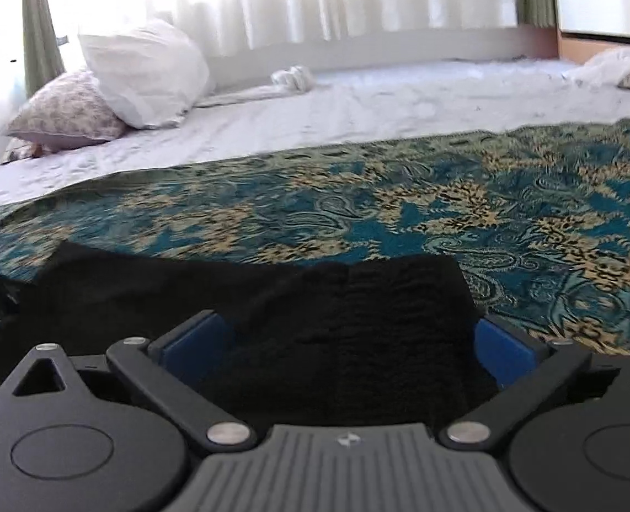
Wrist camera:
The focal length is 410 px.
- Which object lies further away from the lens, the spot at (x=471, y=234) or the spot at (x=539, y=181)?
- The spot at (x=539, y=181), I'd say.
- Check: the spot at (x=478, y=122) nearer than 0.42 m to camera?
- No
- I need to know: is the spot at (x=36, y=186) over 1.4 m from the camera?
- No
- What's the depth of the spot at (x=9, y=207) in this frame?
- The spot at (x=9, y=207) sits about 0.619 m away.
